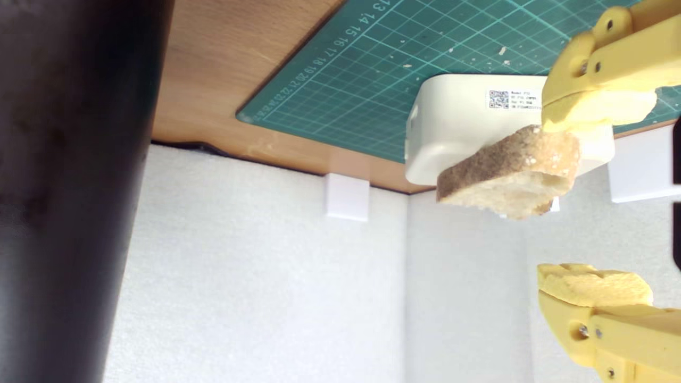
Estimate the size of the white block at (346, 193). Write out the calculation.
Actual size ≈ 6.9 cm
Edges: (345, 219), (347, 177)
Size in the image = √((347 - 345)² + (219 - 177)²) = 42 px
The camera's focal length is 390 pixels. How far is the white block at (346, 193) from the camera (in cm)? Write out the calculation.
Distance = focal length · actual size / size in the image = 390 · 6.9 / 42 = 64.1 cm
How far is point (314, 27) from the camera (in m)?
0.270
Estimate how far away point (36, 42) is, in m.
0.113
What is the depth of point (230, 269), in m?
0.536
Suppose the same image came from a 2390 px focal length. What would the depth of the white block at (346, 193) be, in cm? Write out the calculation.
Distance = focal length · actual size / size in the image = 2390 · 6.9 / 42 = 392.6 cm
